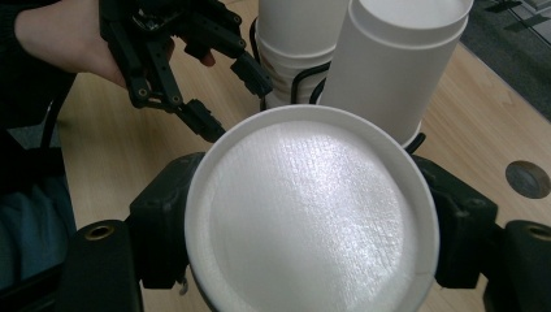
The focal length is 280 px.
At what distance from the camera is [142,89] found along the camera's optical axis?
0.202 m

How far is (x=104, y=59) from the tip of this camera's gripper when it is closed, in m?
0.210

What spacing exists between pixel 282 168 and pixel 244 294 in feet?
0.110

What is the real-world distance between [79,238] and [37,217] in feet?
1.207

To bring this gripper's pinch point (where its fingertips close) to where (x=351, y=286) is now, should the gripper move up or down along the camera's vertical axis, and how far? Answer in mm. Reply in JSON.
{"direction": "down", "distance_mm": 25}

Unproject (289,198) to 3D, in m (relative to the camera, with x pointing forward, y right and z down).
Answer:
(0.076, 0.004, 0.012)

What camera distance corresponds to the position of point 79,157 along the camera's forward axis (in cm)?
37.9

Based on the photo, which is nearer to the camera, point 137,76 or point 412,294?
point 412,294

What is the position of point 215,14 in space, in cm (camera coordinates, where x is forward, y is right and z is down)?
(23.2, -4.9, -11.6)

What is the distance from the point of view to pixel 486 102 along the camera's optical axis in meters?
0.390

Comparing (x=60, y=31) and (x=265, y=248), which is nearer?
(x=265, y=248)

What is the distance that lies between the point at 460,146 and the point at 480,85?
112 mm

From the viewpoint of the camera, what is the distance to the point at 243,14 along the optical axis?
1.591 ft

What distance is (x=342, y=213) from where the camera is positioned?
7.5cm

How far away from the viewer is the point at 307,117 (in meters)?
0.085

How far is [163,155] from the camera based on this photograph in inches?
14.81

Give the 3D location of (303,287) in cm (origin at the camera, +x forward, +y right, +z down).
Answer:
(6.8, 0.7, 3.2)

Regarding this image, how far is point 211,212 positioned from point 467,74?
469 mm

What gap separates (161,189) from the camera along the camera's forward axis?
7.5 centimetres

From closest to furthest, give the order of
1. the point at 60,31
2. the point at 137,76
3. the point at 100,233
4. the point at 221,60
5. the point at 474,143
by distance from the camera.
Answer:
the point at 100,233, the point at 137,76, the point at 60,31, the point at 474,143, the point at 221,60

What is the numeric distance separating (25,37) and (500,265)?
0.337m

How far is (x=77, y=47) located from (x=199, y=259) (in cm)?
24.8

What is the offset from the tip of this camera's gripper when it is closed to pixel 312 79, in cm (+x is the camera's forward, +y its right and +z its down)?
(16.3, 2.8, -8.0)

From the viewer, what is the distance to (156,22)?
197mm

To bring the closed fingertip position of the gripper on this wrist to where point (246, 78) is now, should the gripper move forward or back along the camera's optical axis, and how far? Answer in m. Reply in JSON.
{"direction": "forward", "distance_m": 0.149}

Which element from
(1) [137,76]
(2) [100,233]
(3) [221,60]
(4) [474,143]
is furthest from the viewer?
(3) [221,60]

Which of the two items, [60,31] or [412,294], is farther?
[60,31]
